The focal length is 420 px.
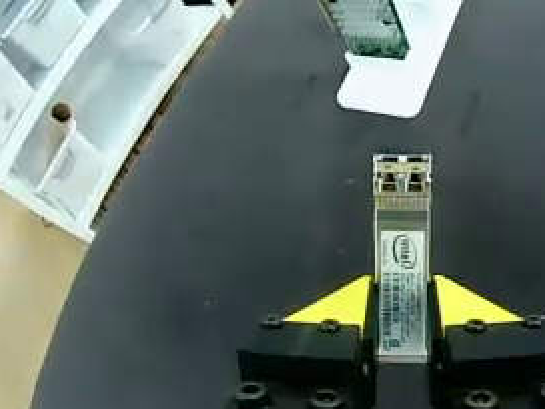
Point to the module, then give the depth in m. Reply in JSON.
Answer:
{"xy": [401, 243], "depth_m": 0.106}

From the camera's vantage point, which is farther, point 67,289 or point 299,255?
point 67,289

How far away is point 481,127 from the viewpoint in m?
0.289

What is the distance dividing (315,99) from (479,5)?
7.39 inches

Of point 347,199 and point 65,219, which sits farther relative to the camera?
point 65,219

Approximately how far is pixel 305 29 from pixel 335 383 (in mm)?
431

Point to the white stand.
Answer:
[397, 67]

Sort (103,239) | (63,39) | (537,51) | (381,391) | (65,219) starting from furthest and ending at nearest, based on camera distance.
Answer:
(65,219) → (63,39) → (103,239) → (537,51) → (381,391)

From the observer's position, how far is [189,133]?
17.99 inches

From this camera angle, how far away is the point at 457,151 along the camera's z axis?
29.2 cm

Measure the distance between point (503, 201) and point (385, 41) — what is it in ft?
0.506

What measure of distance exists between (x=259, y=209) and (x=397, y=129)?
135 millimetres

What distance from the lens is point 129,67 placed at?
1.832m

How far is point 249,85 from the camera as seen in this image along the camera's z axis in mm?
444

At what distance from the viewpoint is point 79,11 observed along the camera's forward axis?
129.1cm

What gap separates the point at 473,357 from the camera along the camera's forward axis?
7.0cm

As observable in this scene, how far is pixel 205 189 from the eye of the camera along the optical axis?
0.408 metres

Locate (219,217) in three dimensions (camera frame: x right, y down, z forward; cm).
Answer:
(-4.9, 1.3, 38.3)

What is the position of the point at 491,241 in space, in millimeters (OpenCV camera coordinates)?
(143, 29, 253)
